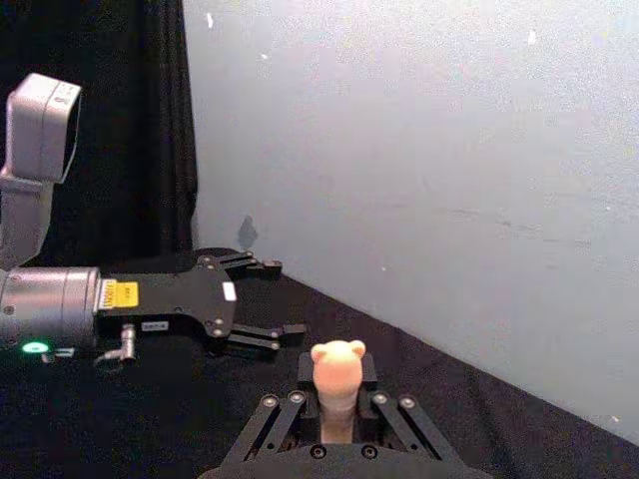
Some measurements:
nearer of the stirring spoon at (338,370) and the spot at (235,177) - The stirring spoon at (338,370).
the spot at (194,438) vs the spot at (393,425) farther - The spot at (194,438).
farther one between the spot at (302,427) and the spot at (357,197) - The spot at (357,197).
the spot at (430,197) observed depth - 483 millimetres.
